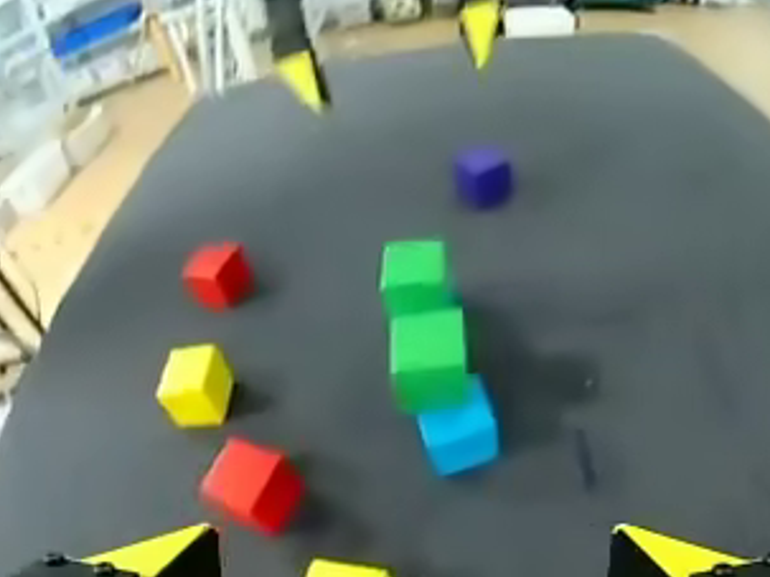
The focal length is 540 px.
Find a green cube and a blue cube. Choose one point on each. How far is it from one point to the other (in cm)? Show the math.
Green cube: pixel (430, 377), depth ≈ 21.4 cm
Blue cube: pixel (458, 433), depth ≈ 22.1 cm
Offset across the image ≈ 2.7 cm
Depth offset = 22.1 - 21.4 = 0.7 cm
Total distance = √(offset across the image² + depth offset²) = √(2.7² + 0.7²) = 2.8 cm
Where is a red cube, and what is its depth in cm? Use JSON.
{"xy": [250, 484], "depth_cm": 21.6}
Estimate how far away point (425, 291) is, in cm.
24.5
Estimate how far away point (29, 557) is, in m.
0.227
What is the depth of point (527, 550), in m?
0.213
